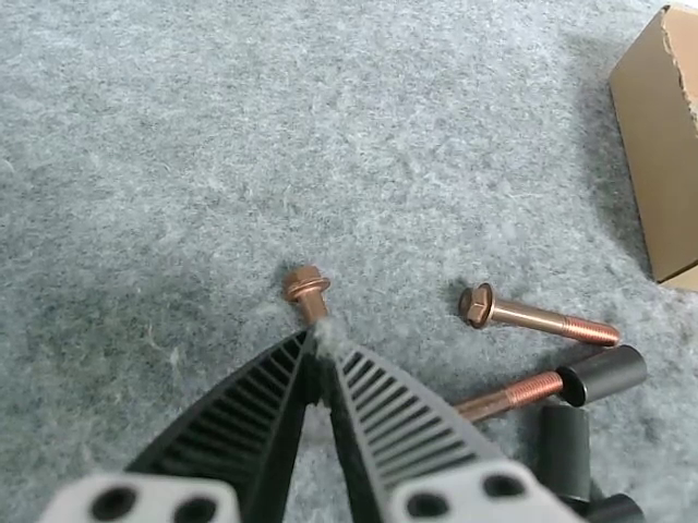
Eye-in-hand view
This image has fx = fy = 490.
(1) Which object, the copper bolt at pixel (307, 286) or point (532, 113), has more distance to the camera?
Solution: Point (532, 113) is the more distant one.
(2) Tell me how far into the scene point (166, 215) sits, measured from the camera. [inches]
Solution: Roughly 8.4in from the viewpoint.
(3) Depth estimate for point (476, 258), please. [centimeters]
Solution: It's roughly 22.8cm from the lens.
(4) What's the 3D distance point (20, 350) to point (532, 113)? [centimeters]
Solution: approx 26.9cm
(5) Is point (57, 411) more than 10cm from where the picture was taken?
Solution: Yes.
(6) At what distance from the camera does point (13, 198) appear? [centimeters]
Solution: Somewhere near 20.3cm.
